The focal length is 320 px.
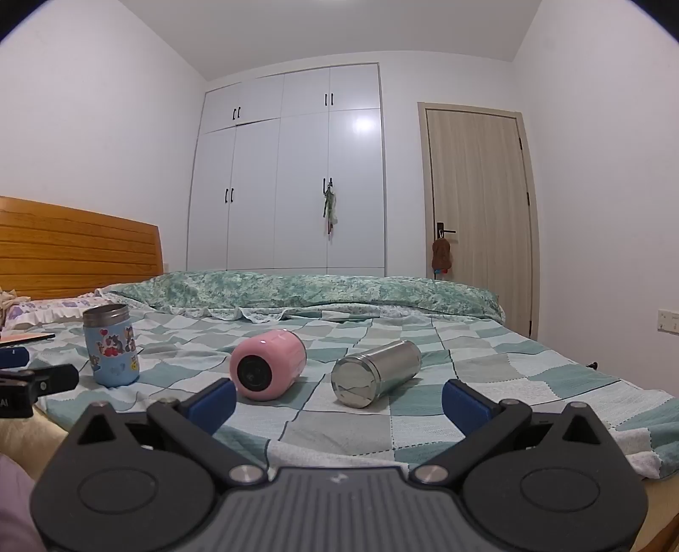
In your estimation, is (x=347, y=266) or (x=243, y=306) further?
(x=347, y=266)

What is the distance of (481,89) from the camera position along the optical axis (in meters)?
2.067

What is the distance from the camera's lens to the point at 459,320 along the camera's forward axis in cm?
99.4

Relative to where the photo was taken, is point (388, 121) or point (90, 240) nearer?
point (90, 240)

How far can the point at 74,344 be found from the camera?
57.2 centimetres

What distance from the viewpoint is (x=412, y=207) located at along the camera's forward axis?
7.367ft

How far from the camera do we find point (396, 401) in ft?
1.186

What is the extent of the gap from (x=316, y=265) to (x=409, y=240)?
2.374ft

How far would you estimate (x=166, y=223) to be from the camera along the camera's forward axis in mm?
2266

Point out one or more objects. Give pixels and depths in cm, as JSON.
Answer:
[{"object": "pink cup", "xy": [268, 364], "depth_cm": 36.1}, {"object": "steel cup", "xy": [376, 374], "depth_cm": 34.8}, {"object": "folded green quilt", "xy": [306, 293], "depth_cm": 120.4}]

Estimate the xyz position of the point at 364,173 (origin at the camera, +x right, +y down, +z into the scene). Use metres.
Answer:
(0.175, -1.022, 2.283)

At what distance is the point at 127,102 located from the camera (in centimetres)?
152.9

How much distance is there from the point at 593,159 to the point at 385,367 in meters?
1.900

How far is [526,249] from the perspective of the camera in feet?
6.965

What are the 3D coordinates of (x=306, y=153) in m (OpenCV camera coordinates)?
(-0.283, -1.233, 2.341)

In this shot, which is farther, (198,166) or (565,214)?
(198,166)

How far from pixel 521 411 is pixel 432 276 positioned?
7.468 ft

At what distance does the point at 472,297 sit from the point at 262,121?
234.2 centimetres
